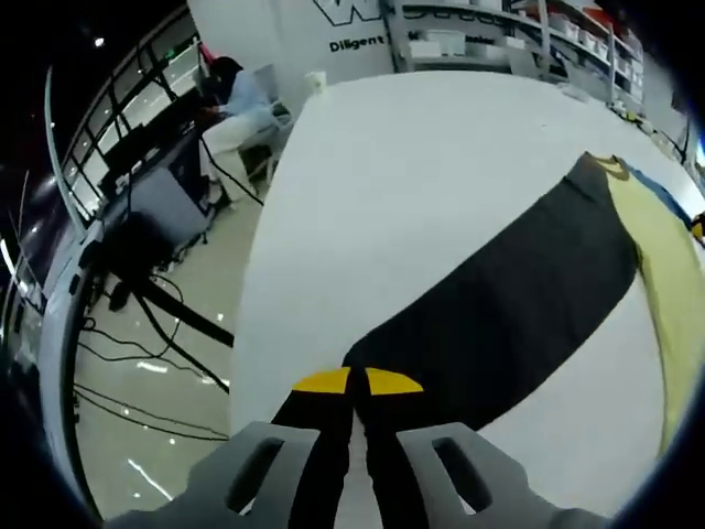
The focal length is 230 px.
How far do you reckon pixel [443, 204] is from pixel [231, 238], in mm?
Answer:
Approximately 1619 millimeters.
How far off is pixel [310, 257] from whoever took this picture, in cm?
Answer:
Approximately 20.3 centimeters.
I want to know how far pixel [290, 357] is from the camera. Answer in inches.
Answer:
Approximately 6.0 inches.
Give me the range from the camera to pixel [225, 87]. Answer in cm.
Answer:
Approximately 120.9 centimeters.
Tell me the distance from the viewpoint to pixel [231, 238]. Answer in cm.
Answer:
Approximately 149.2 centimeters.
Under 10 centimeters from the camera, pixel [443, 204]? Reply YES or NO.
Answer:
NO.
